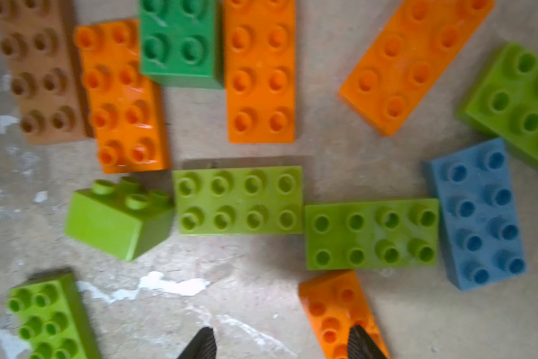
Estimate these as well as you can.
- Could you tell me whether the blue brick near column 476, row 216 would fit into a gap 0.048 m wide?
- yes
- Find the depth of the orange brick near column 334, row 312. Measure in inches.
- 4.9 in
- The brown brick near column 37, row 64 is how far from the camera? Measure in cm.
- 11.5 cm
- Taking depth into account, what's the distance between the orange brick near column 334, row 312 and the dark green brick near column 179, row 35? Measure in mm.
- 139 mm
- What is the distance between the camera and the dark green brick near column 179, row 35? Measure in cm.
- 10.0 cm
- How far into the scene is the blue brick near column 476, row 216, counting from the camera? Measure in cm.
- 11.3 cm
